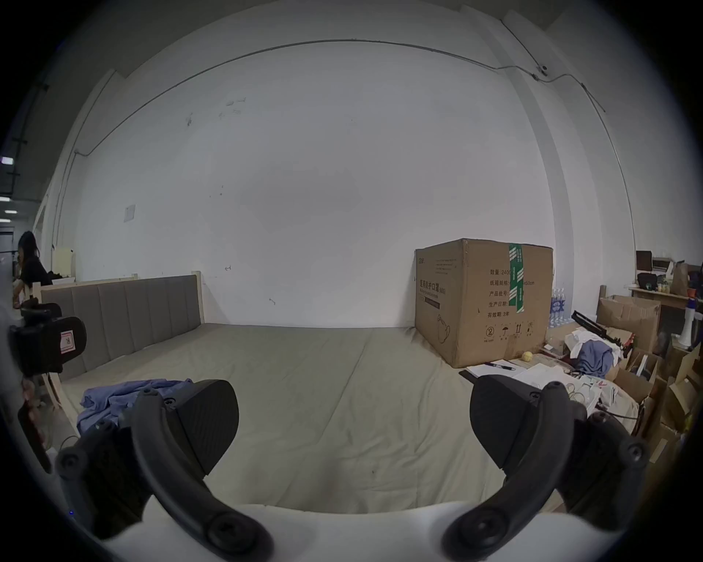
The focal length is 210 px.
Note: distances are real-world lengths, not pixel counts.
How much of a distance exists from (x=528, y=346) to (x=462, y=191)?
1111 millimetres

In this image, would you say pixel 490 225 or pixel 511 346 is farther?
pixel 490 225

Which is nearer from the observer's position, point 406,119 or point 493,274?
point 493,274

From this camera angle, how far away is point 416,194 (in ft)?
4.189

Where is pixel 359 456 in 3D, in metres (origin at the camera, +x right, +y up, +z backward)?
(0.017, -0.364, -0.333)

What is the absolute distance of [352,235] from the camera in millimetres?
1294

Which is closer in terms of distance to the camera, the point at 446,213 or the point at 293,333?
the point at 293,333

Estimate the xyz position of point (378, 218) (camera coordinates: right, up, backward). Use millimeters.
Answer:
(175, 400, -1288)

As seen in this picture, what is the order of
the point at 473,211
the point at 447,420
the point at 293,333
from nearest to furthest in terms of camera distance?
the point at 447,420, the point at 293,333, the point at 473,211

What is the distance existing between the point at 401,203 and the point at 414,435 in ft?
4.144

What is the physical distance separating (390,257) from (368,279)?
0.204 metres

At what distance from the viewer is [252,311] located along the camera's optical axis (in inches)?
51.83

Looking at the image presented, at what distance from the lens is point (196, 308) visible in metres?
1.218

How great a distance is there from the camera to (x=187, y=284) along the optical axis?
1134 millimetres

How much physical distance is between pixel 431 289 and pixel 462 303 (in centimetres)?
33.1

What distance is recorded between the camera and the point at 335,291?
1316mm

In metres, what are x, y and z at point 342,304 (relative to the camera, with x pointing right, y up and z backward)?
(-0.057, -0.146, -1.322)

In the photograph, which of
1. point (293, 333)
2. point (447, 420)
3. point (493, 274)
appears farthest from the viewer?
point (293, 333)

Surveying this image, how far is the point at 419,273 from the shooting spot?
1.232 metres

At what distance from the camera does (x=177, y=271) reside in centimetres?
128.3

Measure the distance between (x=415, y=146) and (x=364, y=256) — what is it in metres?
0.895

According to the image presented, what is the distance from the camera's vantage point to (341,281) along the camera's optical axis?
1313mm

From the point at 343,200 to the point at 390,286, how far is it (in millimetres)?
636
